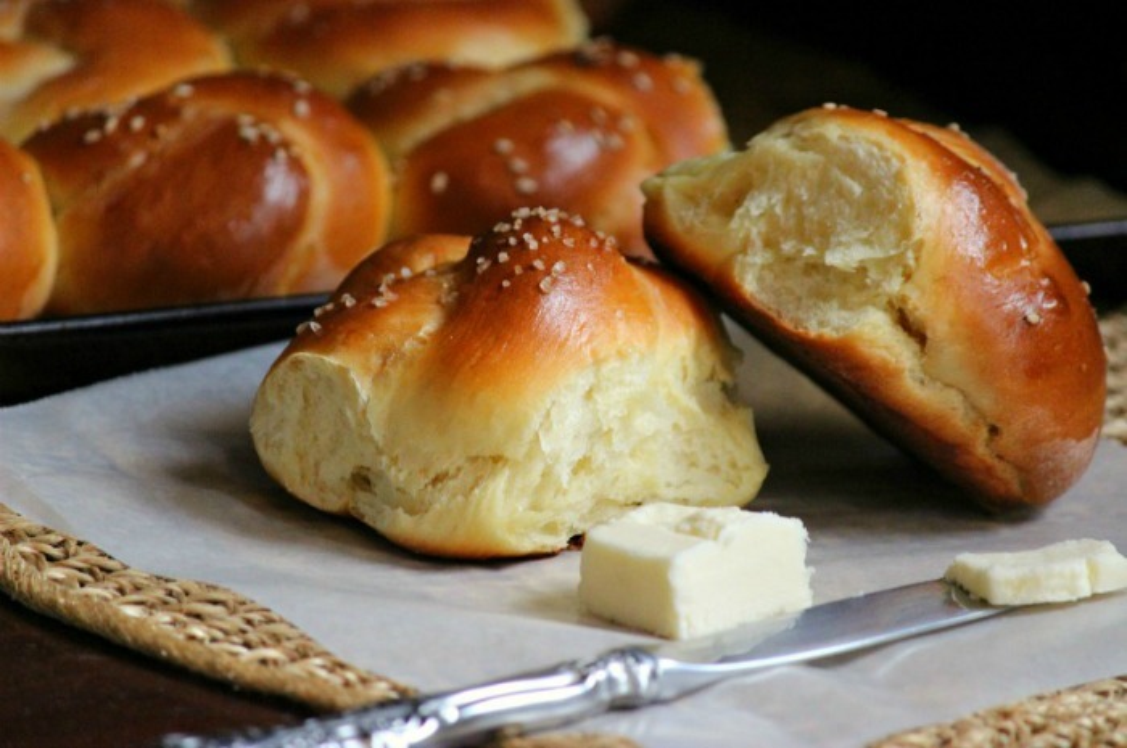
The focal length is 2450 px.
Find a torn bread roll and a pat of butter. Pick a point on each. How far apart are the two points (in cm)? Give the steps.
Torn bread roll: at (507, 393), depth ~ 38.1 cm
Pat of butter: at (694, 568), depth ~ 35.6 cm
Difference across the image ~ 3.7 cm
Depth difference = 38.1 - 35.6 = 2.5 cm
Total distance = sqrt(difference across the image**2 + depth difference**2) = sqrt(3.7**2 + 2.5**2) = 4.5 cm
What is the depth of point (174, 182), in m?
0.50
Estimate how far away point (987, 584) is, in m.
0.37
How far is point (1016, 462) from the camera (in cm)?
40.4
